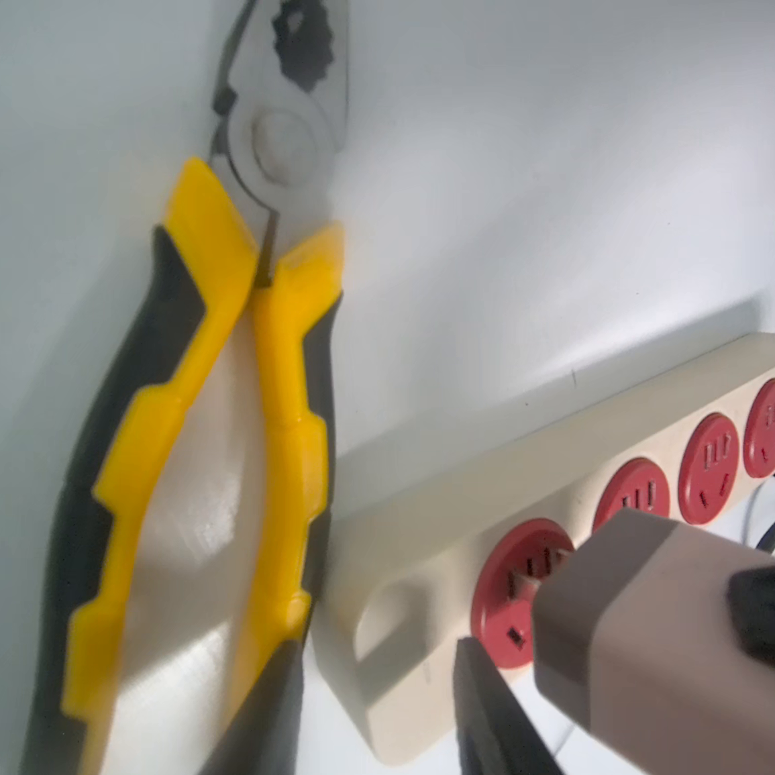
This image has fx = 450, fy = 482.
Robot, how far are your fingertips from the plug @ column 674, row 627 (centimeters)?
approx. 5.6 cm
